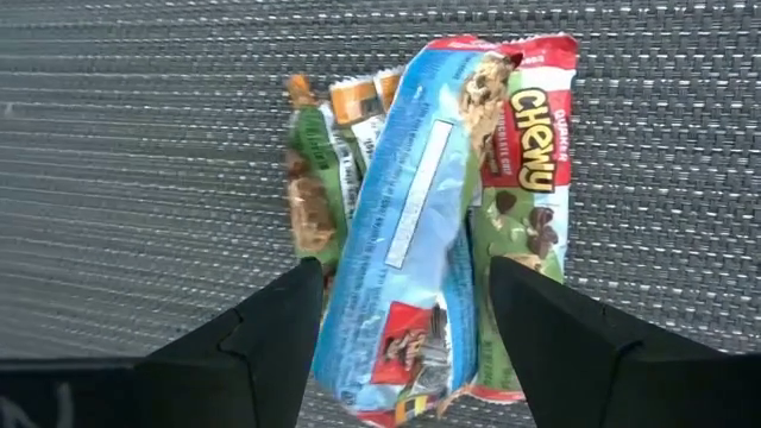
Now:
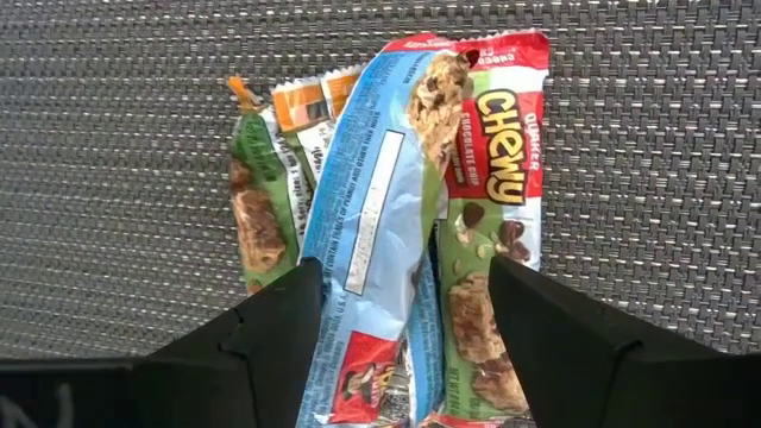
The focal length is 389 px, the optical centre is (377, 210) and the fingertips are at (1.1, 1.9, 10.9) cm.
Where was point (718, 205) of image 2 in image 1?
[737, 197]
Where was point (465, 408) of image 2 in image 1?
[498, 378]
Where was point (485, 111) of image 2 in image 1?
[518, 107]
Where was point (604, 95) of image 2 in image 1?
[632, 95]
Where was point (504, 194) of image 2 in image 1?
[535, 183]
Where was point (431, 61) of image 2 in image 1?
[480, 60]
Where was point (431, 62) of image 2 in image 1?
[480, 61]
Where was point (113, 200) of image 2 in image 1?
[168, 187]
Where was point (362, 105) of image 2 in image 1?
[410, 97]
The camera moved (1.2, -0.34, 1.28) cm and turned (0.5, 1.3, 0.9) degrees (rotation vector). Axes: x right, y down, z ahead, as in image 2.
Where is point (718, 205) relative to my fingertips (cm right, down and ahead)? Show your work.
Match in image 1: (737, 197)
Lens distortion: small
Without the rotation = (737, 197) rotated by (-0.5, -1.3, -0.9) degrees = (721, 195)
Shift in y = 195 - 205 = -10 px
Pixels from centre = 195 - 210 = -15 px
Depth = (focal length × move down - pixels from centre × move ahead) / shift = (389 × (-0.34) - (-15) × 1.28) / (-10) = (-132.26 - (-19.2)) / (-10) = -113.06 / (-10) = 11.3 cm
Right of the camera ≈ 10.1 cm
Down from the camera ≈ -0.2 cm
From the fingertips = (right, down, depth) - fingertips = (10.1, -0.2, 11.3) - (1.1, 1.9, 10.9) = (9.0, -2.1, 0.4) cm
Between the fingers? no
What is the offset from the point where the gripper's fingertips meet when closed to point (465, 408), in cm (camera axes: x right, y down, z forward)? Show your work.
Match in image 1: (498, 378)
Lens distortion: small
Without the rotation = (498, 378) rotated by (-0.5, -1.3, -0.9) degrees = (491, 379)
Shift in y = 379 - 408 = -29 px
Pixels from centre = 379 - 210 = 169 px
Depth = (focal length × move down - pixels from centre × move ahead) / shift = (389 × (-0.34) - 169 × 1.28) / (-29) = (-132.26 - 216.32) / (-29) = -348.58 / (-29) = 12.0 cm
Right of the camera = (x - centre x) × depth / focal length = (465 - 377) × 12.0 / 389 = 2.7 cm
Down from the camera = (y - centre y) × depth / focal length = (408 - 210) × 12.0 / 389 = 6.1 cm
From the fingertips = (right, down, depth) - fingertips = (2.7, 6.1, 12.0) - (1.1, 1.9, 10.9) = (1.6, 4.2, 1.1) cm
Between the fingers? no
